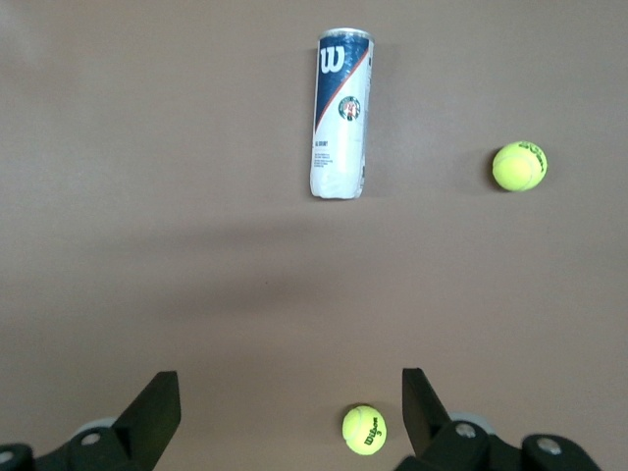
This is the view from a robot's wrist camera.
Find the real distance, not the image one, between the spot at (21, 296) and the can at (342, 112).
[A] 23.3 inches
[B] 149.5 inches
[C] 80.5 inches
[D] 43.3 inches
A

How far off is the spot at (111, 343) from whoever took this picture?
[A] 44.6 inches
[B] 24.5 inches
B

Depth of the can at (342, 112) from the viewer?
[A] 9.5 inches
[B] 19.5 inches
B

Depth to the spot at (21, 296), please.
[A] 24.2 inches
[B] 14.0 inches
A

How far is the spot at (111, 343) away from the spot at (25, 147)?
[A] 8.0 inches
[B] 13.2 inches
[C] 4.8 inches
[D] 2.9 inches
B

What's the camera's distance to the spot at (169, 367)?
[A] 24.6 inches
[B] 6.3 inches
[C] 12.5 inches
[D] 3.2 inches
A

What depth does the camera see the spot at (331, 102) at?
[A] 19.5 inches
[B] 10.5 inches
A

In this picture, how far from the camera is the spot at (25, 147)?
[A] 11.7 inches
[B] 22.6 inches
B

